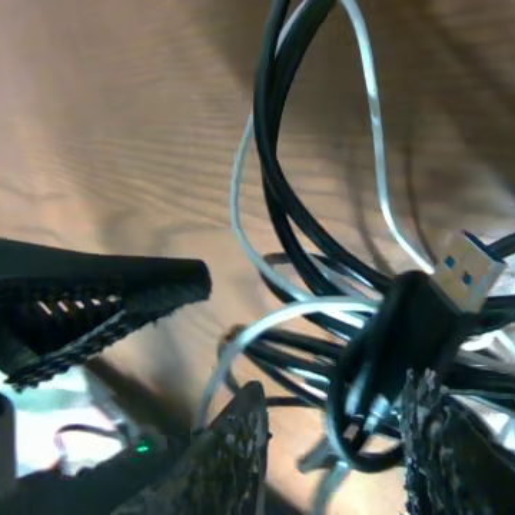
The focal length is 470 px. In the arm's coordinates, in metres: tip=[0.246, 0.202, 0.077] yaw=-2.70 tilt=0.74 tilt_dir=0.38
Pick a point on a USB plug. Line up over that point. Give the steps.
USB plug: pixel (471, 272)
Spot straight below the gripper: (392, 372)
Offset right in the picture ≈ 0.013 m
Offset up in the picture ≈ 0.028 m
Picture right, in the arm's axes = (cos(yaw), sin(yaw)) = (cos(-2.70), sin(-2.70)) = (-0.904, -0.427)
Picture up, in the arm's axes = (-sin(yaw), cos(yaw)) = (0.427, -0.904)
Move = offset right × picture right + offset up × picture up = 0.013 × (-0.904, -0.427) + 0.028 × (0.427, -0.904) = (0.000, -0.031) m
Goal = tip + move = (0.246, 0.202) + (0.000, -0.031) = (0.246, 0.171) m
Length of the move = √(0.000² + (-0.031)²) = 0.031 m
Already lined up (within 0.02 m)? 0.031 ≥ 0.02, so no
